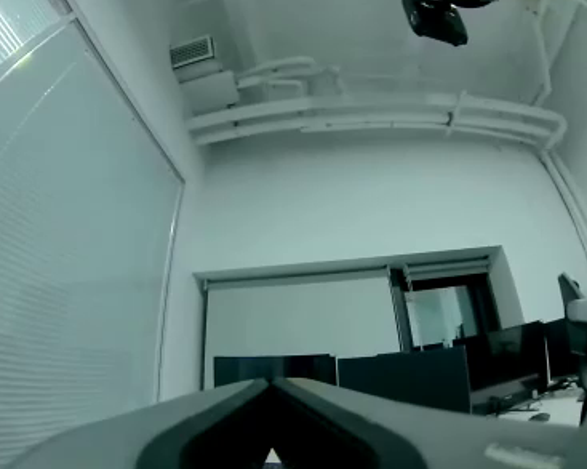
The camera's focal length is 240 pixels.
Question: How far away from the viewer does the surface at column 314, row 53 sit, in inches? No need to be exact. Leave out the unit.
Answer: 75

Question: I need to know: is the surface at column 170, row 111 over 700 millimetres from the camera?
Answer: Yep.

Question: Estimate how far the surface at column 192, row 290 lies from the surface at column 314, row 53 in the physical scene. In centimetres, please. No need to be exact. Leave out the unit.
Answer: 217

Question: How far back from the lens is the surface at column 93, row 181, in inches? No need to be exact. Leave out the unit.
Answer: 30

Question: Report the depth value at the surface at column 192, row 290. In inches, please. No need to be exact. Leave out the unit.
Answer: 59

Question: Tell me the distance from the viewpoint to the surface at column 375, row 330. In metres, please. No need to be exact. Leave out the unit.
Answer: 1.41

